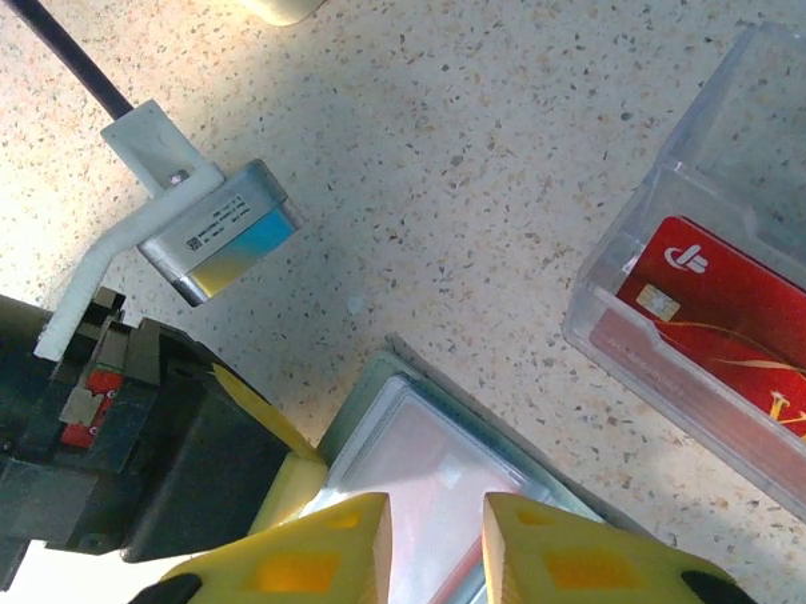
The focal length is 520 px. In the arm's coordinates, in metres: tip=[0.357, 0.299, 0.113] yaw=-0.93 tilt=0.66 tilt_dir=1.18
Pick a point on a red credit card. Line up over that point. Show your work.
Red credit card: at (727, 322)
Spot straight below the gripper: (540, 446)
Error right in the picture ~ 0.056 m
Error up in the picture ~ 0.038 m
Picture right, in the arm's axes = (cos(yaw), sin(yaw)) = (cos(-0.93), sin(-0.93)) = (0.598, -0.802)
Picture up, in the arm's axes = (-sin(yaw), cos(yaw)) = (0.802, 0.598)
Move = error right * picture right + error up * picture up = 0.056 * (0.598, -0.802) + 0.038 * (0.802, 0.598) = (0.064, -0.022) m
Goal = tip + move = (0.357, 0.299) + (0.064, -0.022) = (0.421, 0.277) m
Length of the move = sqrt(0.064**2 + (-0.022)**2) = 0.068 m
Lined up before moving (within 0.02 m)? 0.068 >= 0.02, so no
